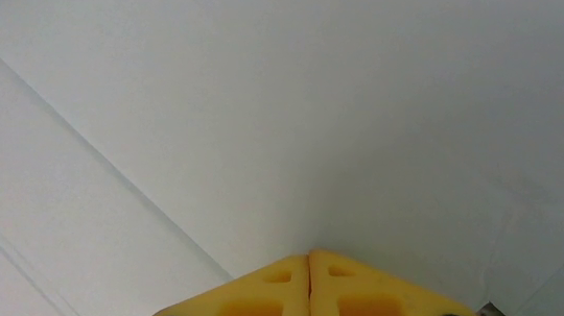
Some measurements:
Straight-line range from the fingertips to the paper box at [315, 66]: 48 mm.
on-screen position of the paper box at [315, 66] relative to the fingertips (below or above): Above.
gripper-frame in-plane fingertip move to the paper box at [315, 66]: 1 mm right; 43 mm up.
